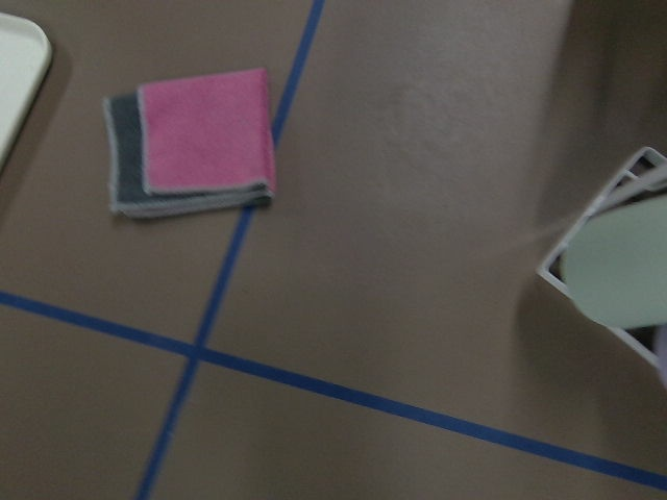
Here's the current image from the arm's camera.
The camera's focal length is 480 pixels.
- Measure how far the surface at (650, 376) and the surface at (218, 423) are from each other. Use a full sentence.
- The straight-line distance between the surface at (650, 376) and the surface at (218, 423) is 12.9 inches.
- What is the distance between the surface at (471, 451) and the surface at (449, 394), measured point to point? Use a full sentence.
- The Euclidean distance from the surface at (471, 451) to the surface at (449, 394) measures 1.7 inches.
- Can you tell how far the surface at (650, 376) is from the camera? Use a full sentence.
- The surface at (650, 376) appears at a camera distance of 14.3 inches.
